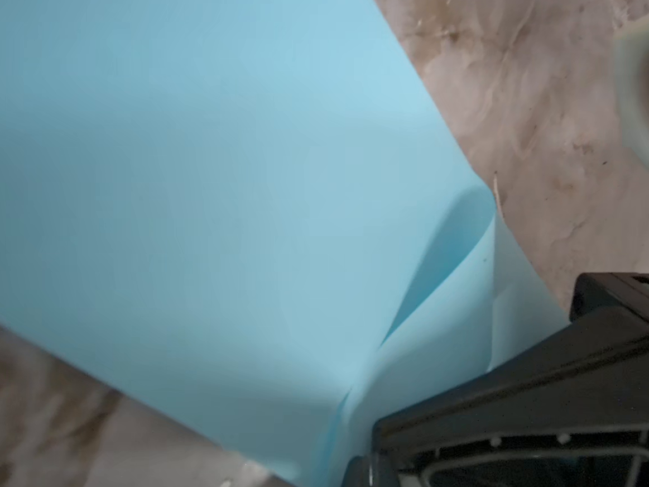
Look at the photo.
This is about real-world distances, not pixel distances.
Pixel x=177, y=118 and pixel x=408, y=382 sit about 8.5 cm from each other.
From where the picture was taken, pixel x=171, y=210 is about 7.9 cm away.
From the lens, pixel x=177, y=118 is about 7.8 cm away.
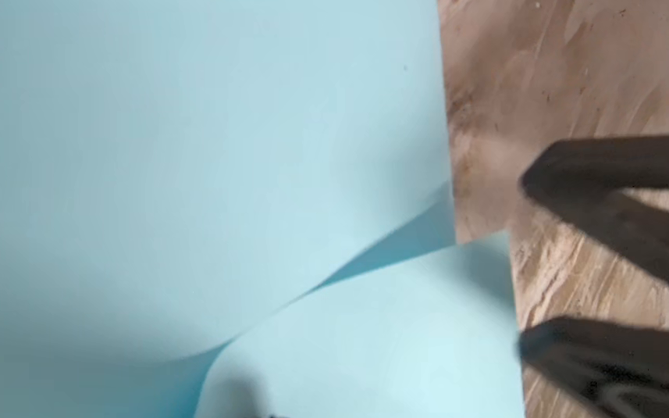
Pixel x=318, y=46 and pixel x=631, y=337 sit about 6.5 cm from each other.
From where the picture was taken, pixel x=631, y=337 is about 8.9 cm away.
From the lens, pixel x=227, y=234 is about 8.5 cm away.
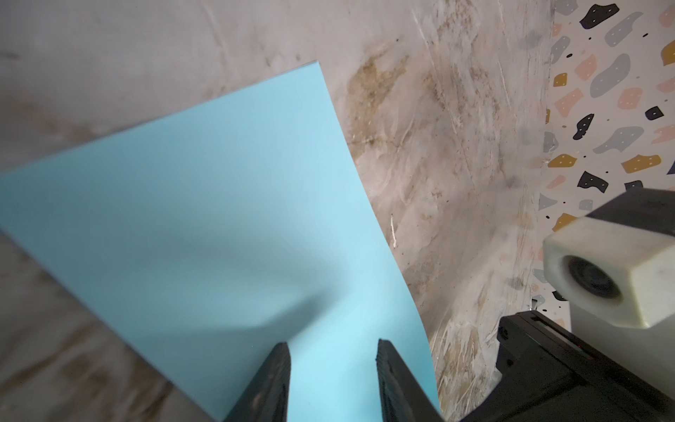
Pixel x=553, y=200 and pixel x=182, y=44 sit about 67.4 cm from each other.
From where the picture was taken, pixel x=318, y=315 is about 10.7 cm away.
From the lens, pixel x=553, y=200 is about 50.4 cm away.
